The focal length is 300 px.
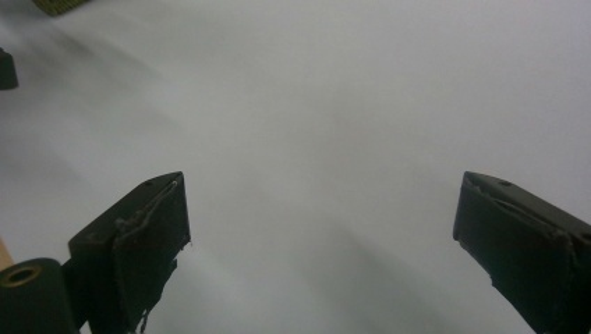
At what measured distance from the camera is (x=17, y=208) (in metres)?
0.170

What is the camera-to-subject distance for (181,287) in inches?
5.54

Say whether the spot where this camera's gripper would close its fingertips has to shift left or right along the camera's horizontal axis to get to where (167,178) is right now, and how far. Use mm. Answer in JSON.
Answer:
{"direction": "left", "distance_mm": 45}

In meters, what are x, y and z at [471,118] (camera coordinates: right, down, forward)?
(0.103, -0.028, 0.176)

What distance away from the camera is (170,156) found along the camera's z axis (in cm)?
18.0

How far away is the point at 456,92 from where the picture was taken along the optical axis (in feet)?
0.614

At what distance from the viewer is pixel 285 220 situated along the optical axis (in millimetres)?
153

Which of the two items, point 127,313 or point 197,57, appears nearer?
point 127,313

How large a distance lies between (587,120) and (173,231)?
218 millimetres

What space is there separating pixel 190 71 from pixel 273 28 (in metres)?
0.074

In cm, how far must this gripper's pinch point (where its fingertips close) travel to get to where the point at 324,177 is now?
5.2

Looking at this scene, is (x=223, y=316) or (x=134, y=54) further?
(x=134, y=54)

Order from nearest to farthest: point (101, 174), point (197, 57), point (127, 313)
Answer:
point (127, 313)
point (101, 174)
point (197, 57)

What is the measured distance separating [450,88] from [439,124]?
0.104 feet

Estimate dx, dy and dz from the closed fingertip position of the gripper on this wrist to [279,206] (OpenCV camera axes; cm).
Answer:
(-1.7, 1.4, 4.5)

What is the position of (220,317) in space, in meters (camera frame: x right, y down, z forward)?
(-0.033, 0.067, 0.133)

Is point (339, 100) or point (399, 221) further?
point (339, 100)

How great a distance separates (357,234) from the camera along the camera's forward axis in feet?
0.481

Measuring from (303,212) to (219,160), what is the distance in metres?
0.058

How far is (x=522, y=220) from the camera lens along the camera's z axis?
6.8cm

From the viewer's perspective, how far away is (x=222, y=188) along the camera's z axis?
0.166m

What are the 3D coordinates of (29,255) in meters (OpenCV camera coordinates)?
(-0.137, 0.046, 0.155)

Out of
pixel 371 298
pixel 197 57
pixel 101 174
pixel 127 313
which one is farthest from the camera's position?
pixel 197 57

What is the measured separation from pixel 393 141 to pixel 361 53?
78 millimetres

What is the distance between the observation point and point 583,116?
169 millimetres

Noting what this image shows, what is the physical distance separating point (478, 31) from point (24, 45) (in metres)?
0.361

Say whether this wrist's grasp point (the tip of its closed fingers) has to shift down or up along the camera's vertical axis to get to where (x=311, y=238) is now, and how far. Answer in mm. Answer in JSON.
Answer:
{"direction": "down", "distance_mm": 29}
